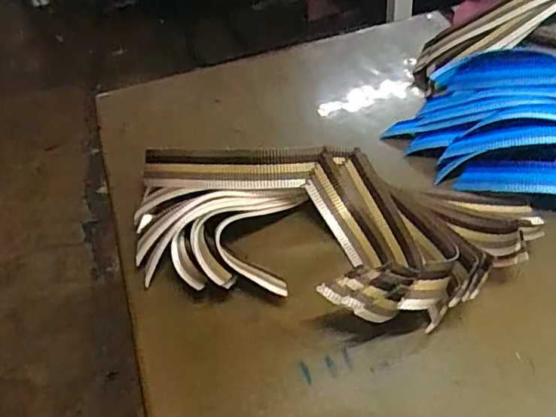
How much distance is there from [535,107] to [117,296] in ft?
3.77

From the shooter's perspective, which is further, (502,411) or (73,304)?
(73,304)

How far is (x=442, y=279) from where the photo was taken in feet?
1.14

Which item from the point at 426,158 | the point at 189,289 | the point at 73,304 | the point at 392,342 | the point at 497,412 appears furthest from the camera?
the point at 73,304

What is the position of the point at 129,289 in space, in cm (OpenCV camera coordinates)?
(-11.5, 6.3, 42.6)

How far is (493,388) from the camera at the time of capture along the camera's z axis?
0.34 m

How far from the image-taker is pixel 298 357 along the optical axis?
0.37m

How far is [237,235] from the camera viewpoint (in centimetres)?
43.3

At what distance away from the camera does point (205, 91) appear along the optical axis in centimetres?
68.1

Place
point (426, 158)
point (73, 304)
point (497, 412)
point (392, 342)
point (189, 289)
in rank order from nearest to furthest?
point (497, 412), point (392, 342), point (189, 289), point (426, 158), point (73, 304)

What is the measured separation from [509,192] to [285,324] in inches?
8.38

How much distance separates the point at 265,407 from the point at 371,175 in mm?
212

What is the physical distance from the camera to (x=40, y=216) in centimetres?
159.6

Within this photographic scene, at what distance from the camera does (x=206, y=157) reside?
17.39 inches

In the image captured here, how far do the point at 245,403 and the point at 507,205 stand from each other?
0.26 meters

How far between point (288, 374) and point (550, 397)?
0.552ft

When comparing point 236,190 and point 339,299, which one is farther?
point 236,190

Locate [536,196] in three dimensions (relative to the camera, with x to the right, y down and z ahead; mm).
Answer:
(210, -10, 428)

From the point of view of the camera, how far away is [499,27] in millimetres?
529

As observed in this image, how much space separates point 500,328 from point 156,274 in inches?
10.08

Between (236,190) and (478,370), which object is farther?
(236,190)

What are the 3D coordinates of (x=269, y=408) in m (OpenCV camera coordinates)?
(-0.006, 0.128, 0.343)

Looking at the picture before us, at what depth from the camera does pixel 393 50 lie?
2.225 ft
